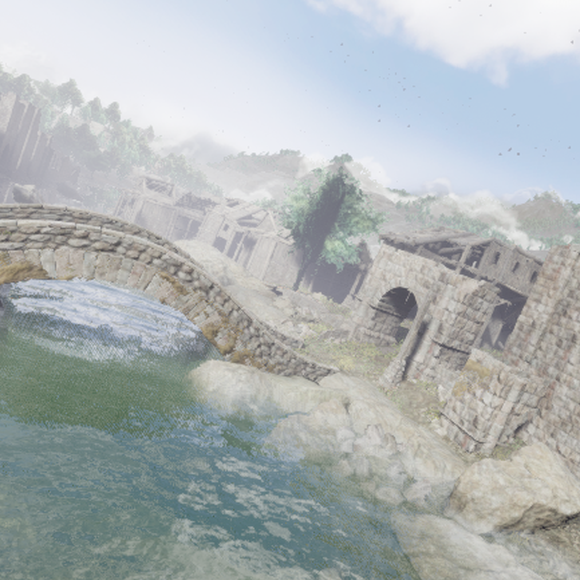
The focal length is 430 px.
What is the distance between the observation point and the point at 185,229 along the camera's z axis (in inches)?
3012

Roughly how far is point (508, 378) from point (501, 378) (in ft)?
0.79

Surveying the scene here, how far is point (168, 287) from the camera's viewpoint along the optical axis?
630 inches

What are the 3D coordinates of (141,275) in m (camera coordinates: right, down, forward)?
(-4.98, -0.45, 15.54)

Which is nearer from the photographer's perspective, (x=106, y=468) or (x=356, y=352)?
(x=106, y=468)

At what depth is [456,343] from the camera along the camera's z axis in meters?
21.6

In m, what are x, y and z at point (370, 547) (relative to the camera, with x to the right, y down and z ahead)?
(2.07, 6.54, 10.42)

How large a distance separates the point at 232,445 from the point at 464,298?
13.6 metres

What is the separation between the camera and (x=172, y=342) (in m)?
21.5

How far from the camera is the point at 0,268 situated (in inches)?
546

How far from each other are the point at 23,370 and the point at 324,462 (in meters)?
9.96

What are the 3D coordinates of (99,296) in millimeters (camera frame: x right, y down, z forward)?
(-10603, 483, 26000)

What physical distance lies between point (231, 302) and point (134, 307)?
11284 millimetres

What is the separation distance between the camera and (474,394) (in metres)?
16.2

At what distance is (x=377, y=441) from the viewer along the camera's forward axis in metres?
15.3

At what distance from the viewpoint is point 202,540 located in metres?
9.69

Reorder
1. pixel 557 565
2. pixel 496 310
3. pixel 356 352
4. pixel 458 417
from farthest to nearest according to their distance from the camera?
pixel 496 310 > pixel 356 352 > pixel 458 417 > pixel 557 565

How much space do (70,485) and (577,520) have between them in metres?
14.6

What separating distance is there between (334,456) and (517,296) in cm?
2922

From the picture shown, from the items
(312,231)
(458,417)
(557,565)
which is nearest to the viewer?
(557,565)

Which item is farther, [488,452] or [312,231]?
[312,231]

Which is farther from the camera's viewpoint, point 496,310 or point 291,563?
point 496,310

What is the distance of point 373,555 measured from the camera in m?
10.2
